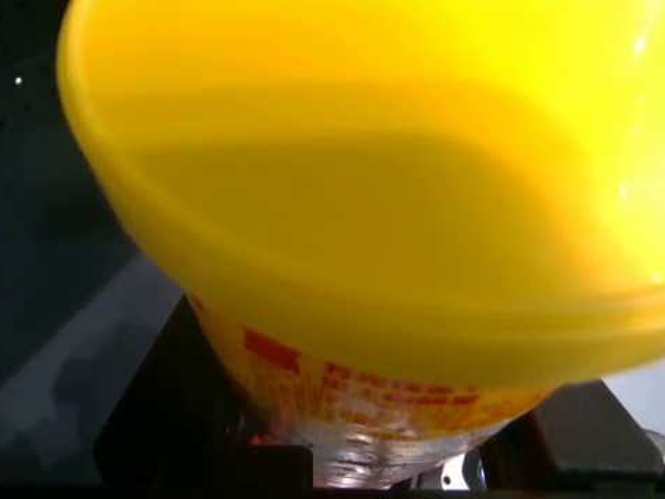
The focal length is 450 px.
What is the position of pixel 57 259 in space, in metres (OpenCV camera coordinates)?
(-0.179, 0.007, 0.286)

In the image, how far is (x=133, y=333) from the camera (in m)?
0.279

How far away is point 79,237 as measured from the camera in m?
0.300

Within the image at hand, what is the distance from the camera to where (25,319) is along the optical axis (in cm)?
26.1

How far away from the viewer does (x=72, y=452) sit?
9.30 inches

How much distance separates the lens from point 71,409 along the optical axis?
24.6 cm

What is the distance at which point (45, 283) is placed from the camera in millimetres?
276

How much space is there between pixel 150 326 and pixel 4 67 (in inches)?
7.89

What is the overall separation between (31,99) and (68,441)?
9.40 inches

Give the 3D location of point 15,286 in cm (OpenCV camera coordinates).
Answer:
(-19.5, 2.3, 26.9)

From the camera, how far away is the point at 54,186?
12.23 inches

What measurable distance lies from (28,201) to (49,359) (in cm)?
11.4

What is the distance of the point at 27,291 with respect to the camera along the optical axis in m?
0.269

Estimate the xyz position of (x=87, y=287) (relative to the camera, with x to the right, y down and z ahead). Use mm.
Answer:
(-158, 25, 284)

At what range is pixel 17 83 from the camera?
304 mm

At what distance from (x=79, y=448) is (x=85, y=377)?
39 mm
